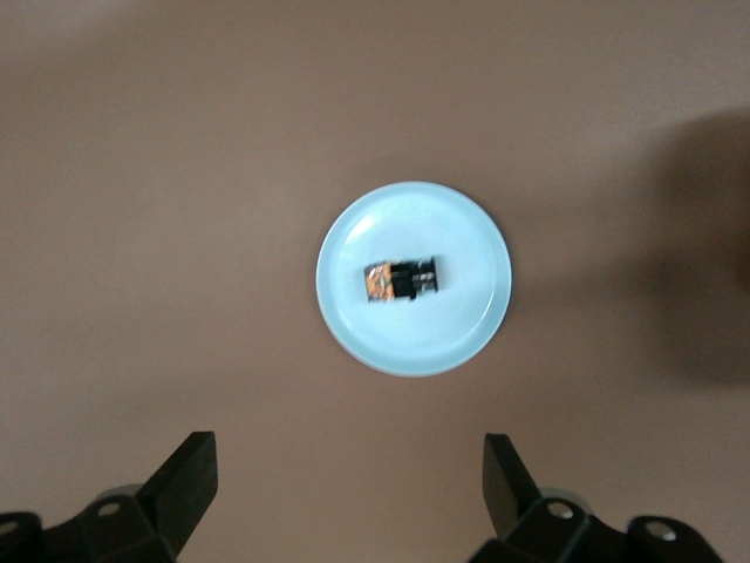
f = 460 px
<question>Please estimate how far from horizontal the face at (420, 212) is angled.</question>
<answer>6°</answer>
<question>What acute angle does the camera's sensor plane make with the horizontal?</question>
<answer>11°</answer>
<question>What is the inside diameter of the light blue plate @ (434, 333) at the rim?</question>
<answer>6.8 inches</answer>
